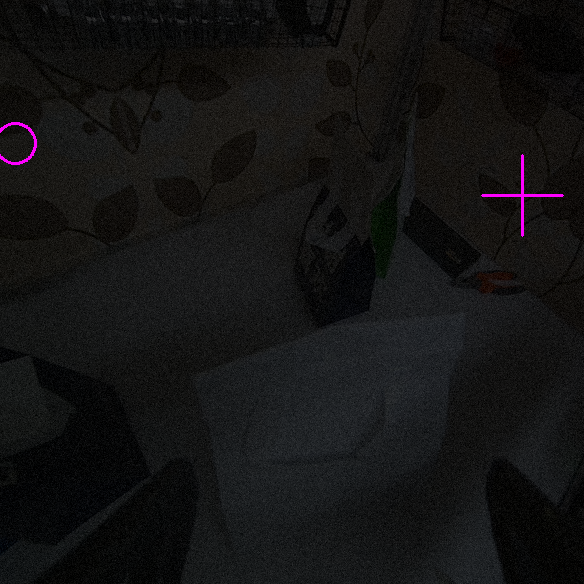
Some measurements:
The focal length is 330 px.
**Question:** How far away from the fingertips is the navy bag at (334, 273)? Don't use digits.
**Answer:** thirty-six centimetres

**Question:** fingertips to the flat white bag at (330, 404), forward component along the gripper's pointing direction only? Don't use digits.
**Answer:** fifteen centimetres

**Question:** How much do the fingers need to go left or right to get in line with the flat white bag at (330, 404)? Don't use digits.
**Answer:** one centimetre left

